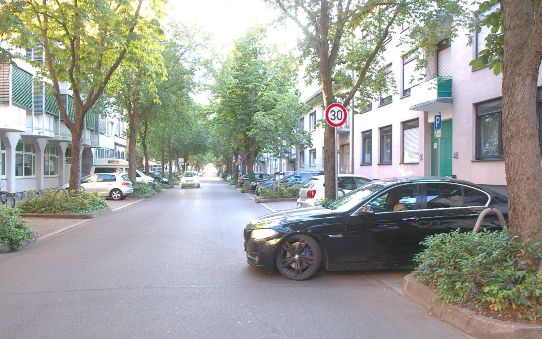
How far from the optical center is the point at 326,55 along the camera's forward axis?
40.3 ft

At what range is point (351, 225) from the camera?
723cm

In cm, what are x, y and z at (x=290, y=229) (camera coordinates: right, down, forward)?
(29, 83, 709)

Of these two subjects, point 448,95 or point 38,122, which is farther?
point 38,122

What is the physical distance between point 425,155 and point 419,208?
14.4 m

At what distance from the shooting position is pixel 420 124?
844 inches

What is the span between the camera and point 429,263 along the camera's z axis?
599 cm

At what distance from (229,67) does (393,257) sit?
83.0ft

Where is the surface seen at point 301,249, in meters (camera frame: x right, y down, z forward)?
(0.44, 1.10, 7.10)

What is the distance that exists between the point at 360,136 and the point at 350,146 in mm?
2049

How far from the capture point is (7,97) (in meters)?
23.3

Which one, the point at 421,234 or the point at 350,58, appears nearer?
the point at 421,234

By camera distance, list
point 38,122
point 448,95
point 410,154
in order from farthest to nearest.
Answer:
point 38,122, point 410,154, point 448,95

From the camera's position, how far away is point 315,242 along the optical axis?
7115mm

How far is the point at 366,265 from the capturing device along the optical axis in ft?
23.5

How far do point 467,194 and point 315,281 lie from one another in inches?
115

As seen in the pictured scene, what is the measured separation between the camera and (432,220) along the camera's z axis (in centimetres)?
722

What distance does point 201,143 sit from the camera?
77604 mm

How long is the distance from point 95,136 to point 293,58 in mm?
32059

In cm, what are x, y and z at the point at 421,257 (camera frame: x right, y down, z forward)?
(188, 105, 610)

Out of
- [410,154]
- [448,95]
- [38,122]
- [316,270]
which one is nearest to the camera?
[316,270]

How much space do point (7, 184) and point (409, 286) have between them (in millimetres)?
25860

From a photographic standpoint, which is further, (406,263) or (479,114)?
(479,114)
